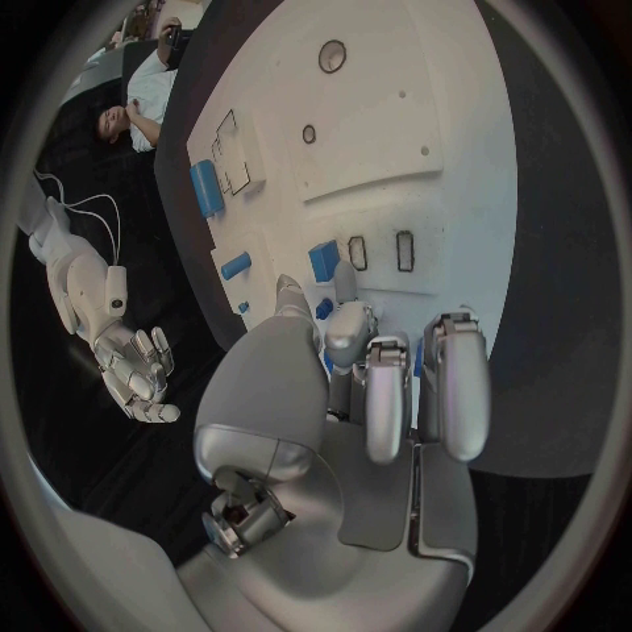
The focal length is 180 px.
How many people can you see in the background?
One person

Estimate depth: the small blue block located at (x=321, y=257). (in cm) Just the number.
13.4

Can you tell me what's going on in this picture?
A silvery robotic hand reaches over a white table with blue pieces and white boards with dark-rimmed holes, while another robotic hand and a person are off to the left.

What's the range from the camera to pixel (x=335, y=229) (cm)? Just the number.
14.6

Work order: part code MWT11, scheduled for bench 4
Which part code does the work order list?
MWT11

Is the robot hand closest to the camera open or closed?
Open, fingers extended

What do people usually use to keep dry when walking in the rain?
An umbrella

